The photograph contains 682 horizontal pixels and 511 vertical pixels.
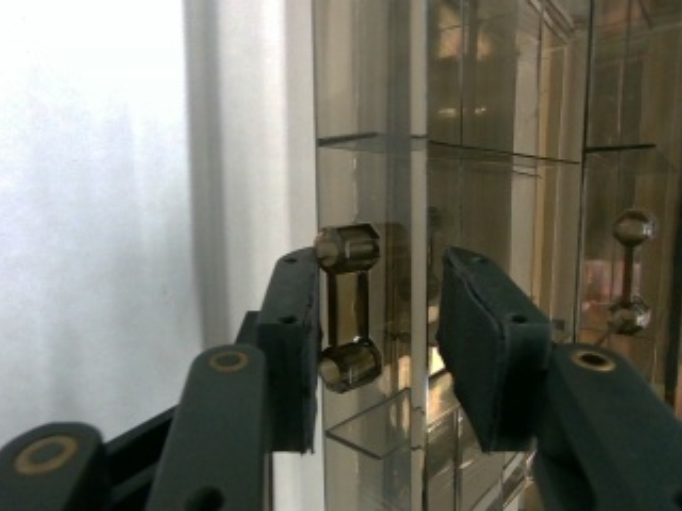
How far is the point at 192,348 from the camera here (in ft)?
0.395

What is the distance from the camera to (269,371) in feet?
0.231

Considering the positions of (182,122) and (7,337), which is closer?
(7,337)

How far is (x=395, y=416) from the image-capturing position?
0.301ft

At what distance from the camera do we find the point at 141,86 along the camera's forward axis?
10.5cm

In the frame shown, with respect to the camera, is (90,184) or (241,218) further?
(241,218)

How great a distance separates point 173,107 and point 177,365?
0.064 m

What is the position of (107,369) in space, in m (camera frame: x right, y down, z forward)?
(-0.052, 0.026, 0.103)

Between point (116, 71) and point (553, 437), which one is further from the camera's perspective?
point (116, 71)

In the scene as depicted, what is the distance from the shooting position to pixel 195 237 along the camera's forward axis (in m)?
0.119

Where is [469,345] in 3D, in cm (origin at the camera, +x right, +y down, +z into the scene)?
(2.2, 1.5, 7.9)

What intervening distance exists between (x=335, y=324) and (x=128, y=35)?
0.079 metres

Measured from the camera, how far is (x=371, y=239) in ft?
0.285

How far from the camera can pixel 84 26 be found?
95 millimetres

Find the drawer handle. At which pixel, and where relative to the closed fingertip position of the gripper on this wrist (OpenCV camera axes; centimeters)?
[348, 307], offset (-0.7, 0.3, -2.5)

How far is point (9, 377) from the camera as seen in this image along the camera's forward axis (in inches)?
3.49

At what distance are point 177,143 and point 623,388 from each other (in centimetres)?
10.3

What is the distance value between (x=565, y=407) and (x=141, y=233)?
0.093 meters
